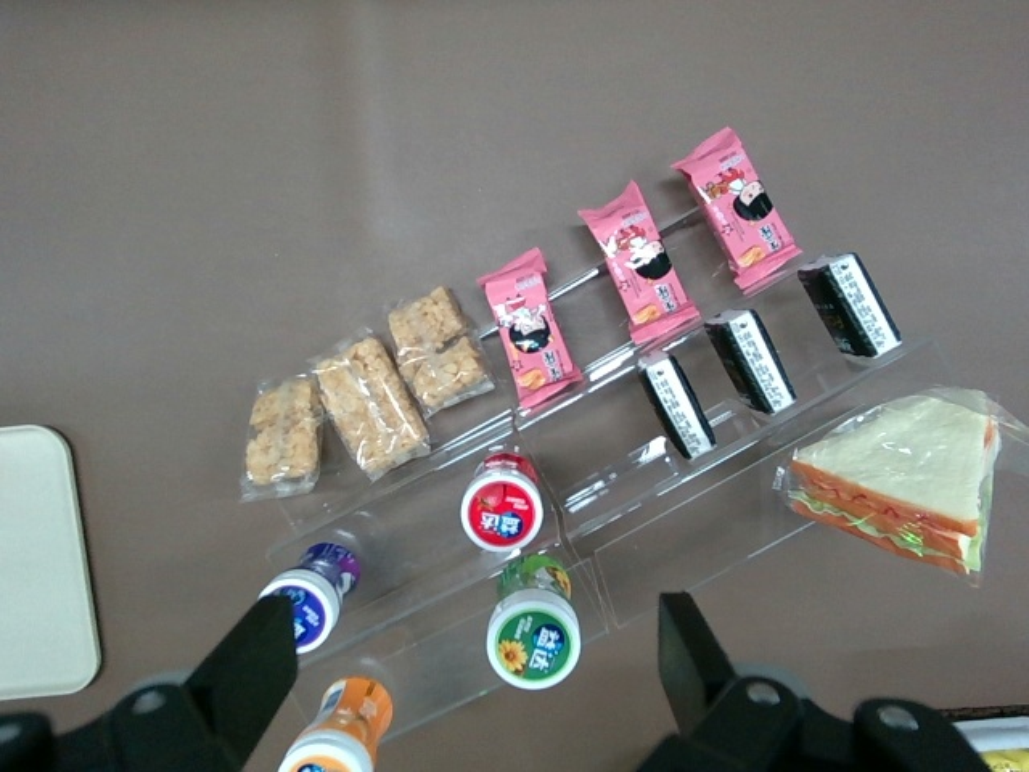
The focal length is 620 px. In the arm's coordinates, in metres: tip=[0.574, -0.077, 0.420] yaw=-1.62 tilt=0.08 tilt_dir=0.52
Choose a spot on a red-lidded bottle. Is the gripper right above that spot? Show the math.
Red-lidded bottle: at (500, 502)
Going straight down, the gripper lands at: (533, 418)
Offset right in the image ≈ -0.018 m
Offset up in the image ≈ -0.039 m
Image right, in the arm's axes = (cos(yaw), sin(yaw)) = (cos(-1.62), sin(-1.62)) = (-0.049, -0.999)
Image up, in the arm's axes = (-sin(yaw), cos(yaw)) = (0.999, -0.049)
Move = offset right · image right + offset up · image up = -0.018 · (-0.049, -0.999) + (-0.039) · (0.999, -0.049) = (-0.038, 0.020) m
New position = tip + move = (0.574, -0.077) + (-0.038, 0.020) = (0.536, -0.057) m
Distance to move = √((-0.038)² + 0.020²) = 0.043 m
Lined up (within 0.02 m)? 0.043 ≥ 0.02, so no
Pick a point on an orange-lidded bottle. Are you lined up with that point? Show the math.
Orange-lidded bottle: at (335, 743)
Going straight down, the gripper lands at: (533, 418)
Offset right in the image ≈ -0.116 m
Offset up in the image ≈ -0.173 m
Image right, in the arm's axes = (cos(yaw), sin(yaw)) = (cos(-1.62), sin(-1.62)) = (-0.049, -0.999)
Image up, in the arm's axes = (-sin(yaw), cos(yaw)) = (0.999, -0.049)
Move = offset right · image right + offset up · image up = -0.116 · (-0.049, -0.999) + (-0.173) · (0.999, -0.049) = (-0.167, 0.124) m
New position = tip + move = (0.574, -0.077) + (-0.167, 0.124) = (0.407, 0.047) m
Distance to move = √((-0.167)² + 0.124²) = 0.208 m
Lined up (within 0.02 m)? 0.208 ≥ 0.02, so no
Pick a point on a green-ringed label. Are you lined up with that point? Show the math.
Green-ringed label: at (534, 634)
Going straight down, the gripper lands at: (533, 418)
Offset right in the image ≈ 0.006 m
Offset up in the image ≈ -0.103 m
Image right, in the arm's axes = (cos(yaw), sin(yaw)) = (cos(-1.62), sin(-1.62)) = (-0.049, -0.999)
Image up, in the arm's axes = (-sin(yaw), cos(yaw)) = (0.999, -0.049)
Move = offset right · image right + offset up · image up = 0.006 · (-0.049, -0.999) + (-0.103) · (0.999, -0.049) = (-0.103, -0.001) m
New position = tip + move = (0.574, -0.077) + (-0.103, -0.001) = (0.471, -0.078) m
Distance to move = √((-0.103)² + (-0.001)²) = 0.103 m
Lined up (within 0.02 m)? 0.103 ≥ 0.02, so no
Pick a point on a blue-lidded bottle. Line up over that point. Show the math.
Blue-lidded bottle: at (306, 603)
Going straight down, the gripper lands at: (533, 418)
Offset right in the image ≈ -0.153 m
Offset up in the image ≈ -0.110 m
Image right, in the arm's axes = (cos(yaw), sin(yaw)) = (cos(-1.62), sin(-1.62)) = (-0.049, -0.999)
Image up, in the arm's axes = (-sin(yaw), cos(yaw)) = (0.999, -0.049)
Move = offset right · image right + offset up · image up = -0.153 · (-0.049, -0.999) + (-0.110) · (0.999, -0.049) = (-0.102, 0.158) m
New position = tip + move = (0.574, -0.077) + (-0.102, 0.158) = (0.472, 0.081) m
Distance to move = √((-0.102)² + 0.158²) = 0.188 m
Lined up before the move (within 0.02 m)? 0.188 ≥ 0.02, so no
